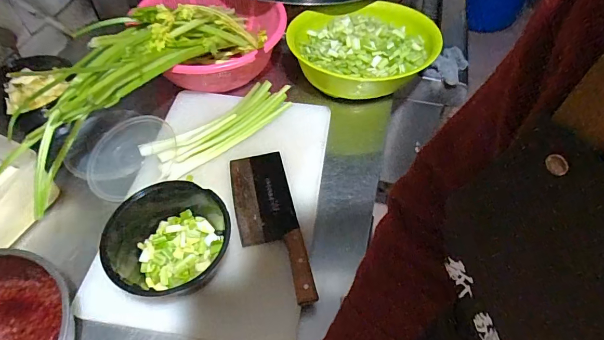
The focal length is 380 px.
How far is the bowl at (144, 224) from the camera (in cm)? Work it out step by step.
Edge pixels: (100, 239), (230, 238)
Physical span ≈ 18.9 cm
Span in the image = √((230 − 100)² + (239 − 238)²) = 130 px
Depth = focal length × physical span / span in the image = 380 × 18.9 / 130 = 55.2 cm
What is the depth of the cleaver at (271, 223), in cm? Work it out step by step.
Edge pixels: (258, 154), (300, 306)
Physical span ≈ 25.5 cm
Span in the image = √((300 − 258)² + (306 − 154)²) = 158 px
Depth = focal length × physical span / span in the image = 380 × 25.5 / 158 = 61.3 cm
